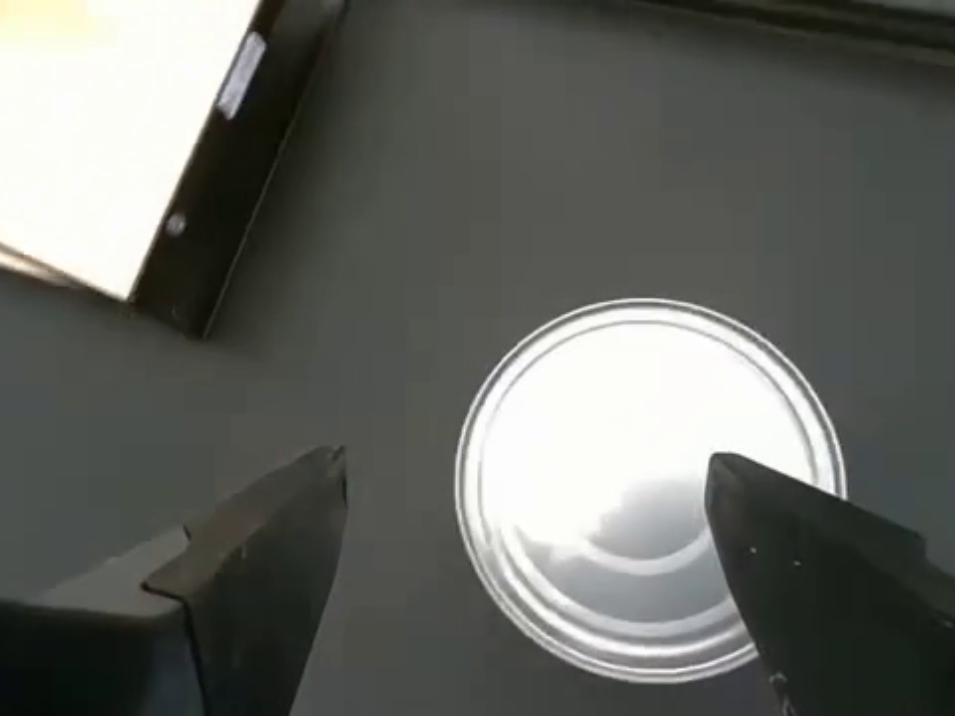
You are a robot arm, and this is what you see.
The lateral correction needed for the silvery pull-tab tin at (643, 386) is to the right.
The remaining forward travel before the fingers are even with the silvery pull-tab tin at (643, 386) is 0.044 metres.
